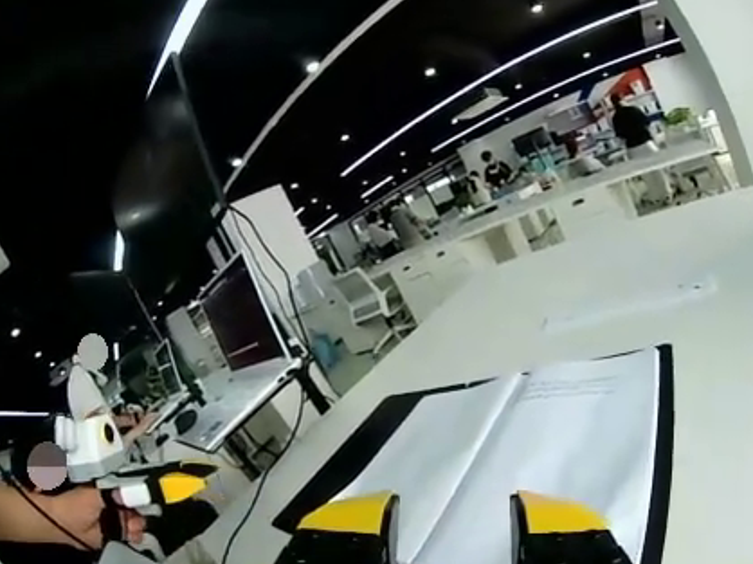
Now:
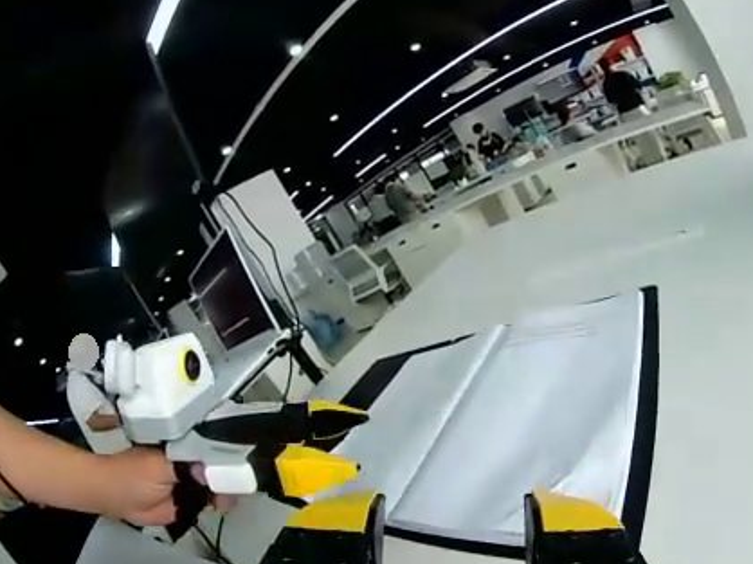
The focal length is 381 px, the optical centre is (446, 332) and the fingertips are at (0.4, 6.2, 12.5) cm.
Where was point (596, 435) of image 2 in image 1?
[617, 495]
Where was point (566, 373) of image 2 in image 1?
[587, 431]
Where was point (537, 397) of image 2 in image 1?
[559, 453]
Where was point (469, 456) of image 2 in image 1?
[491, 508]
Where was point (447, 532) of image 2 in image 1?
out of view
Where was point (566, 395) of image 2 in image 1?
[587, 453]
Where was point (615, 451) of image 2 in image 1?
[634, 510]
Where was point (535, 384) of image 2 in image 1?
[557, 440]
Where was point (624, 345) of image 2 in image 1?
[641, 404]
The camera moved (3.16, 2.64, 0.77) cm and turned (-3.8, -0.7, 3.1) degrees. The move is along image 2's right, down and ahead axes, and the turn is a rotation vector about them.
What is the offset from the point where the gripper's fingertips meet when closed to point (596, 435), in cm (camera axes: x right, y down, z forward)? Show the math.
In image 1: (617, 495)
Lens distortion: too large to triangulate
Estimated depth: about 24.6 cm
Right of the camera: about 10.5 cm
Down from the camera: about 7.2 cm
Offset = (right, down, depth) - fingertips = (10.5, 7.2, 24.6) - (0.4, 6.2, 12.5) = (10.1, 1.0, 12.1) cm
Between the fingers? no
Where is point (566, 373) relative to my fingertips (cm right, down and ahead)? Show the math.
In image 1: (587, 431)
Lens distortion: too large to triangulate
Estimated depth: about 33.2 cm
Right of the camera: about 10.8 cm
Down from the camera: about 3.7 cm
Offset = (right, down, depth) - fingertips = (10.8, 3.7, 33.2) - (0.4, 6.2, 12.5) = (10.4, -2.5, 20.7) cm
Between the fingers? no
